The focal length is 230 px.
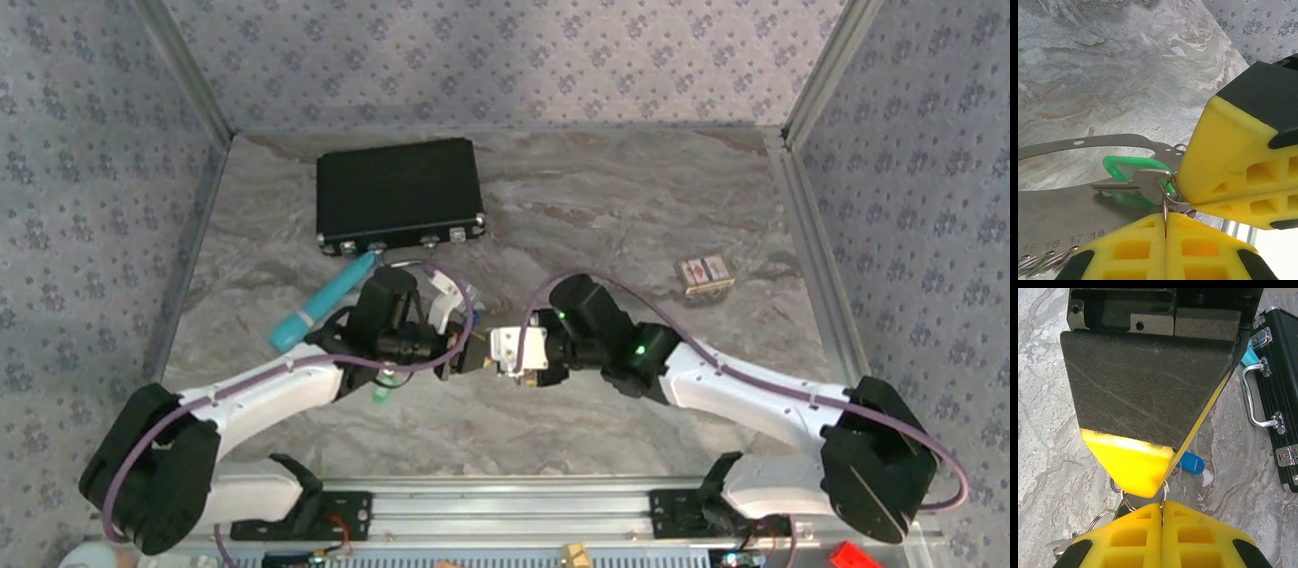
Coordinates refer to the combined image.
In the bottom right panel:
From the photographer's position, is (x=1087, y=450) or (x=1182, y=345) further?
(x=1087, y=450)

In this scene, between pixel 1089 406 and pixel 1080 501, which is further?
pixel 1080 501

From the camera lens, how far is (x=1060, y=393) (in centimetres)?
22.3

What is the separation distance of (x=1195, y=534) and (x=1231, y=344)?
0.06m

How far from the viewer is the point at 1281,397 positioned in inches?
13.47

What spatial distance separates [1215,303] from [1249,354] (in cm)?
32.8

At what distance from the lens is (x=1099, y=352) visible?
0.244ft

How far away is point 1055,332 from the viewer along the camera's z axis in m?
0.24

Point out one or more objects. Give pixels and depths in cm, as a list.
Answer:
- metal handle (1249, 399): 35.1 cm

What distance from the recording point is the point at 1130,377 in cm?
7.3

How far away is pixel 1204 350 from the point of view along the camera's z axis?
0.07m

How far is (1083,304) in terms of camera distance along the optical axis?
82 millimetres

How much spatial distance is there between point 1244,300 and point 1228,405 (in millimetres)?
280

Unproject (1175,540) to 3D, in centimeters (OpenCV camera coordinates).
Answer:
(0.5, 3.2, 6.4)

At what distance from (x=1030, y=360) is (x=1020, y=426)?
67 mm

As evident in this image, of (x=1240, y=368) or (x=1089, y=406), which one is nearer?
(x=1089, y=406)

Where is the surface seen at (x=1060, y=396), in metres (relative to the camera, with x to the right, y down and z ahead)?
(-0.095, -0.030, 0.222)

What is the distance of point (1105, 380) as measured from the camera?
0.247ft
